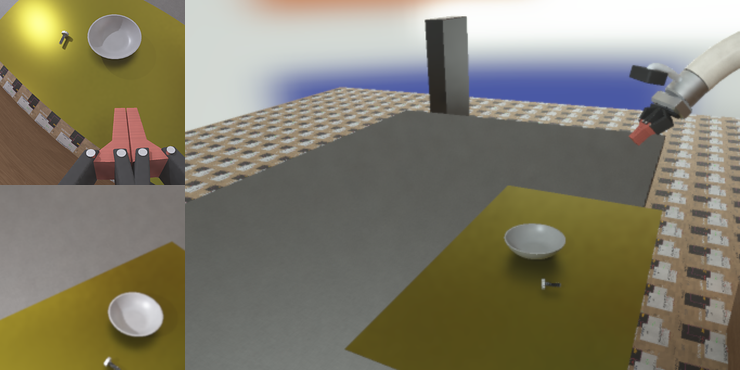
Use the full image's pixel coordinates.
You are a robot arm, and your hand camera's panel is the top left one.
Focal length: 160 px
distance from fingertips to the bolt ... 13 in
distance from fingertips to the bowl ... 12 in
